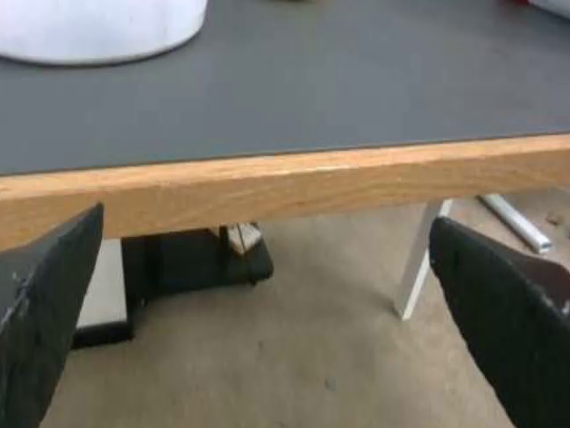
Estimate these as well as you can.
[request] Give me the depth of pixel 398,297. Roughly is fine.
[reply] 53 inches
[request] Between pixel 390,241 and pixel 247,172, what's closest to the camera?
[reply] pixel 247,172
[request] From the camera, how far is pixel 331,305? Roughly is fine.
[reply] 51 inches
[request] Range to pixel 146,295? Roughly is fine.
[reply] 46 inches
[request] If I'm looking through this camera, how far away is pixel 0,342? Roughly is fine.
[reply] 3 inches
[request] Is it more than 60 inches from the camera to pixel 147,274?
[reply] nope
